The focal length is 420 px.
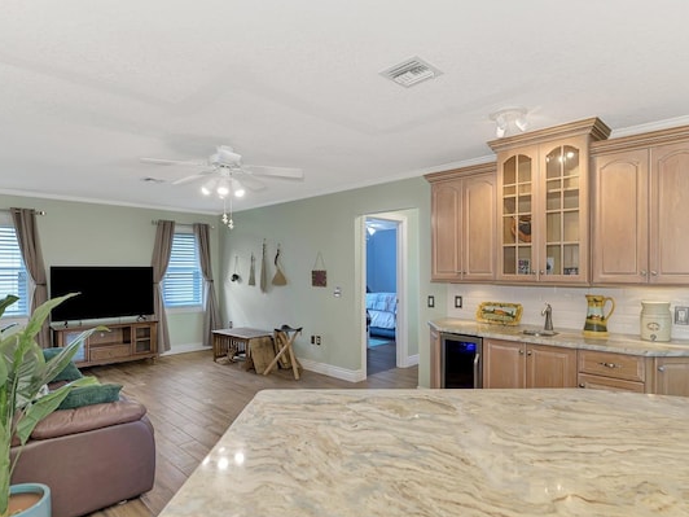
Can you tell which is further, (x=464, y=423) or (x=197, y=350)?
(x=197, y=350)

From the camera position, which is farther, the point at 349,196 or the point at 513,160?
the point at 349,196

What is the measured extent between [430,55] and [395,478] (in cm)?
195

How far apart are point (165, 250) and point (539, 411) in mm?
6735

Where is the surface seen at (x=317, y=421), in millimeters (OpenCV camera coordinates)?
(-85, 533, 1357)

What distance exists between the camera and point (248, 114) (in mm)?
2934

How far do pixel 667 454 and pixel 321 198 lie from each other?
199 inches

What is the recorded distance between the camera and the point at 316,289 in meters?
5.94

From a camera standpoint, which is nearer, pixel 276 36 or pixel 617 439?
pixel 617 439

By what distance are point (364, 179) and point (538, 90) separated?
272cm

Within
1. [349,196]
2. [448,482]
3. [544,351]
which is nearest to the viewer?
[448,482]

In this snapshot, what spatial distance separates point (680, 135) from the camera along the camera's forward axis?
9.07 ft

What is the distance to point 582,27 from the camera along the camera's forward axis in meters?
1.86

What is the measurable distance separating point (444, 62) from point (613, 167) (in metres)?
1.73

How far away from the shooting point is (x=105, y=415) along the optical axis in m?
2.66

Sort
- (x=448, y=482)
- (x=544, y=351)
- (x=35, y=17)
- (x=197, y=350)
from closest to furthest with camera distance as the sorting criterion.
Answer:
(x=448, y=482) < (x=35, y=17) < (x=544, y=351) < (x=197, y=350)

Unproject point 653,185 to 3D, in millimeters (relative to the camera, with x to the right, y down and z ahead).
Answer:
(2172, -509, 2869)

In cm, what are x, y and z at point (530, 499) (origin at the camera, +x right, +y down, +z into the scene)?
(42, 54, 91)

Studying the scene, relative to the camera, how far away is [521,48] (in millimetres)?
2039

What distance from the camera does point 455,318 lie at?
4.34 meters

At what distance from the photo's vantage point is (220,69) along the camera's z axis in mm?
2289

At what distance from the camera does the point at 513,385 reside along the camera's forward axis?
327 centimetres

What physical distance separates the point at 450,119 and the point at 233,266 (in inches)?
212
